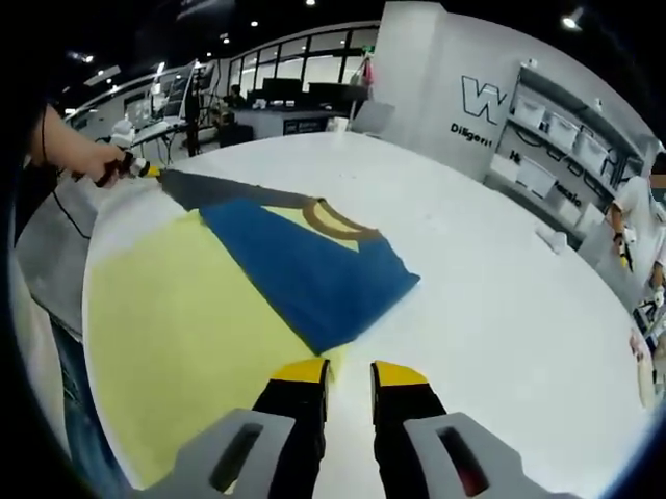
Going straight from the spot at (x=270, y=237) to the garment located at (x=187, y=313) covers one hundred fifty-one millimetres.
Of the garment located at (x=187, y=313) and the spot at (x=273, y=198), the more remote from the camera is the spot at (x=273, y=198).
The distance between the lens and the spot at (x=270, y=237) is two hundred ninety-one millimetres.
Taking depth into account, the spot at (x=500, y=375) and the spot at (x=376, y=149) are eight hundred fifty-four millimetres apart.
The spot at (x=242, y=253) lies at roughly two hundred sixty millimetres from the camera.
